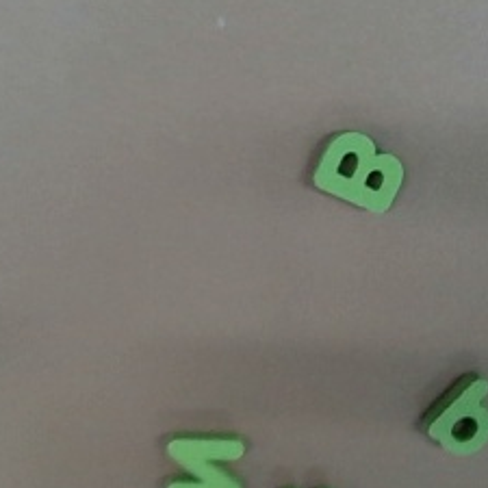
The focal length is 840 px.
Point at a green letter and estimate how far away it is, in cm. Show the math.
Position in the image: (354, 172)
Edge pixels: (323, 152), (398, 190)
Span in the image = sqrt((398 - 323)^2 + (190 - 152)^2) = 84 px
Real span ≈ 3.3 cm
Distance = focal length * real span / span in the image = 840 * 3.3 / 84 = 33.0 cm
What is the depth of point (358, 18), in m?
0.311
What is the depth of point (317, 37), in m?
0.313
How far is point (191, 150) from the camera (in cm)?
32.4
